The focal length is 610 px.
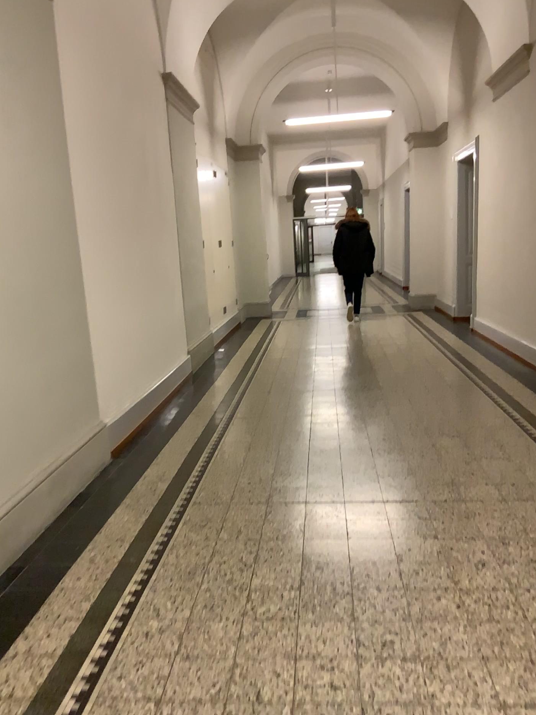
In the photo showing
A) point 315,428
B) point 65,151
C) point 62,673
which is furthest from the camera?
point 315,428

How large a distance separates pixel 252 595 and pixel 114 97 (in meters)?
3.52

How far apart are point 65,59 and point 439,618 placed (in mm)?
3710

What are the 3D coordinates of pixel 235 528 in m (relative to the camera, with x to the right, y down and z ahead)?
(-0.16, 0.82, 2.93)

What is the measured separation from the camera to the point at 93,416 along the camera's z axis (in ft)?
12.6

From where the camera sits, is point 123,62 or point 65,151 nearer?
point 65,151

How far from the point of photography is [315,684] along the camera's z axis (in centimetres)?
188

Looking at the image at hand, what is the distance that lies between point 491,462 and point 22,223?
289 cm

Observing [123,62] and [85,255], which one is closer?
[85,255]

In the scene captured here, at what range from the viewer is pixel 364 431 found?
14.1 ft

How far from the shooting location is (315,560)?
2.61m

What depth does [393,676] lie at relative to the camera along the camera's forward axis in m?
1.90

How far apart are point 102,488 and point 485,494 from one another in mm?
2084

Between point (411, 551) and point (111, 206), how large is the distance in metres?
3.03

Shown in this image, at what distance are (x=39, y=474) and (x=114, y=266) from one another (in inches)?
69.1

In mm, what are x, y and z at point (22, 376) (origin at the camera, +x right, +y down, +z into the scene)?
(-1175, 90, 2932)

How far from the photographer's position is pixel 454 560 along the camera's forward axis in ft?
8.41

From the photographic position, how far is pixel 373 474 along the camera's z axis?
352 cm

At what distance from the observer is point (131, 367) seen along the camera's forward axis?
4674 millimetres

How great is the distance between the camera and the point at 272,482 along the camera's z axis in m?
3.45

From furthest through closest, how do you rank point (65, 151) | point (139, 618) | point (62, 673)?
point (65, 151) → point (139, 618) → point (62, 673)

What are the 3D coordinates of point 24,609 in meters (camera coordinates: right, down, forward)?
(-0.92, 0.95, 2.33)

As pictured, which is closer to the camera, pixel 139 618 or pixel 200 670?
pixel 200 670
